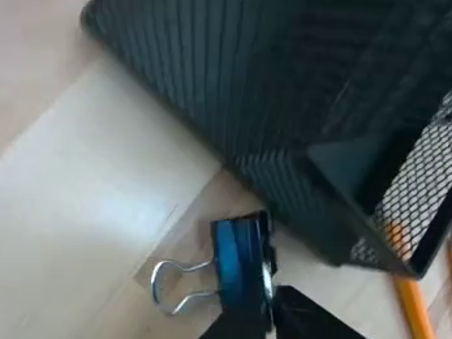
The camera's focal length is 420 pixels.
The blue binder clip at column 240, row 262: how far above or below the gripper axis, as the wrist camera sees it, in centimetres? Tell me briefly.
0.5cm up.
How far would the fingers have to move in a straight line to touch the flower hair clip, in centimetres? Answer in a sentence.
I'd need a view that shows the flower hair clip, and this one doesn't.
